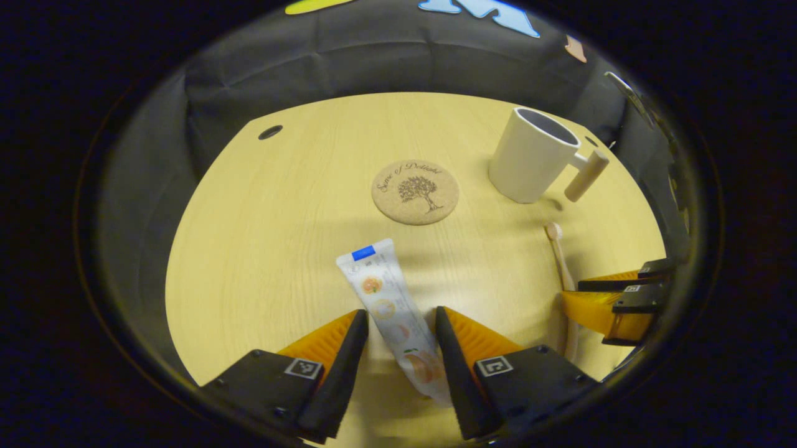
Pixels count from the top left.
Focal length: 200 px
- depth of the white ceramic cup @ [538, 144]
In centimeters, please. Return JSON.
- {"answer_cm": 13.1}
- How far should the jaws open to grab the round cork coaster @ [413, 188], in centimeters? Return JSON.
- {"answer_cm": 9.7}
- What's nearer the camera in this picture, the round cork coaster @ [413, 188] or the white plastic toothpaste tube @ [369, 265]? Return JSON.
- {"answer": "white plastic toothpaste tube"}
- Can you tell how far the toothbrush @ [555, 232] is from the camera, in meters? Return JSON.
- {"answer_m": 0.181}
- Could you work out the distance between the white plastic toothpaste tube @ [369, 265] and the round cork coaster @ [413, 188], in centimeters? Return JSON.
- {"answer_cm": 10.9}
